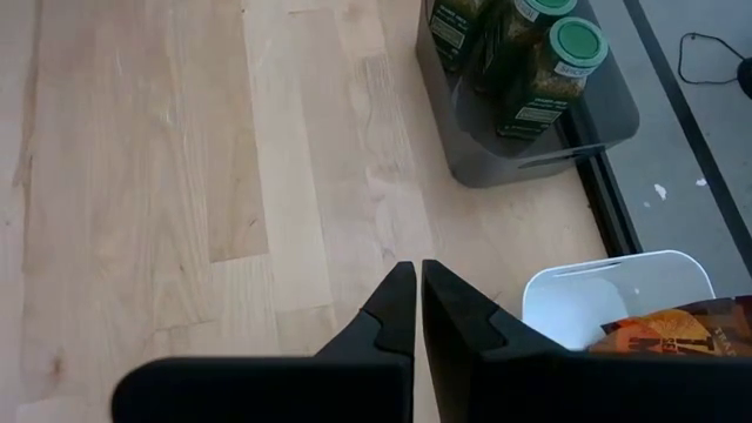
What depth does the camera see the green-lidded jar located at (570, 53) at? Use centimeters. 26.9cm
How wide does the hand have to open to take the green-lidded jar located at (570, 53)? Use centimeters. 4.7cm
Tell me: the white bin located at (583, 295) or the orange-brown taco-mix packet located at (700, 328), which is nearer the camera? The orange-brown taco-mix packet
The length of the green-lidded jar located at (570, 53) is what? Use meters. 0.111m
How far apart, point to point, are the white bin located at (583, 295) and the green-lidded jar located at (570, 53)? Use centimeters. 19.9cm
